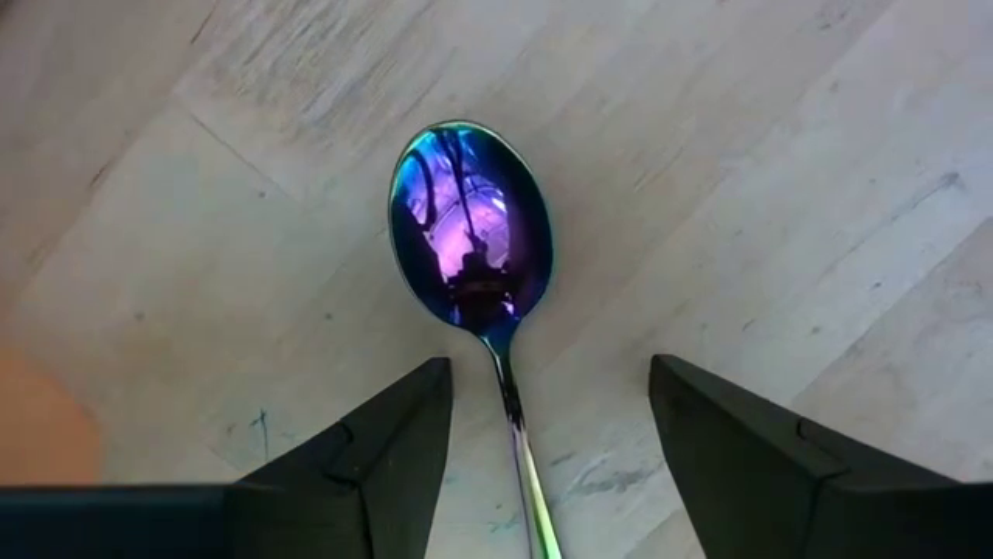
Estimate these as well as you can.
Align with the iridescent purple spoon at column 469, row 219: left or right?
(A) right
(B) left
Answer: B
